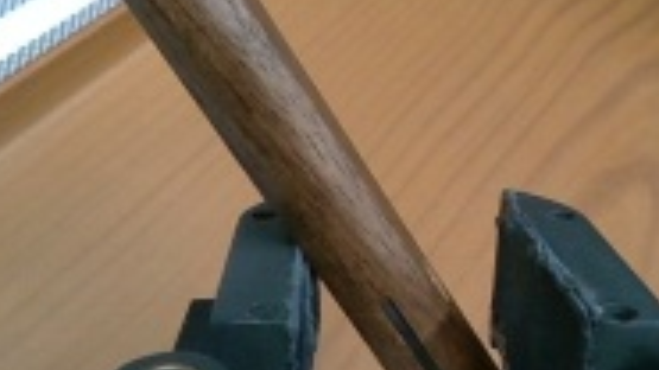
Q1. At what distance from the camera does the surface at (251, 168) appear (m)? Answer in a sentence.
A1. The surface at (251, 168) is at a depth of 0.089 m.

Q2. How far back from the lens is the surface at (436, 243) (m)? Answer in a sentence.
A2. The z-distance from the camera to the surface at (436, 243) is 0.196 m.

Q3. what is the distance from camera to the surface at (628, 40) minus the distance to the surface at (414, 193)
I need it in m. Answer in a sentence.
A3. With the surface at (414, 193) set to zero depth, the surface at (628, 40) sits at 0.072 m.

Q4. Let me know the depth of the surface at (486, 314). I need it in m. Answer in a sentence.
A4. The surface at (486, 314) appears at a camera distance of 0.187 m.

